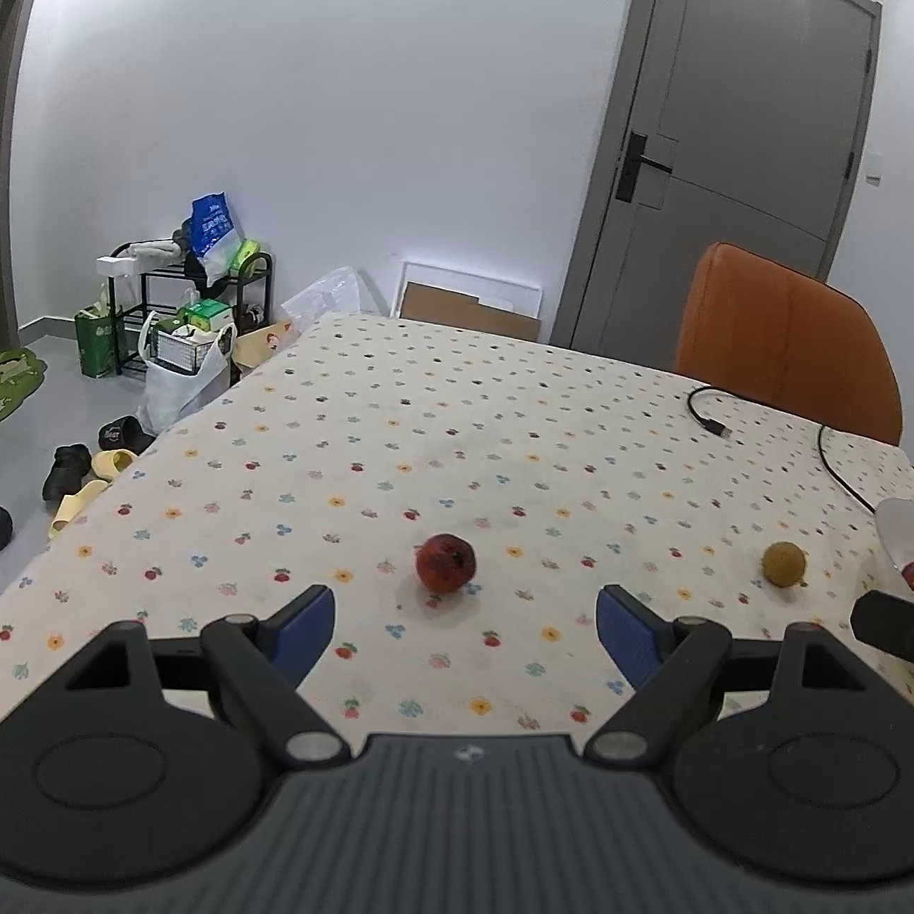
Say how far the table seen at (545,422) is from the loaded rack seen at (193,310). Round it. Reply in plain English.
Roughly 150 cm.

is the red fruit seen at (446,563) thinner than 5 cm across
Yes or no?
Yes.

The table seen at (545,422) is how far from the camera? Round it. Reply in plain English.
I'd estimate 37 cm.

Check which of the red fruit seen at (446,563) and the loaded rack seen at (193,310) is farther from the camera. Reply in plain English.
The loaded rack is farther.

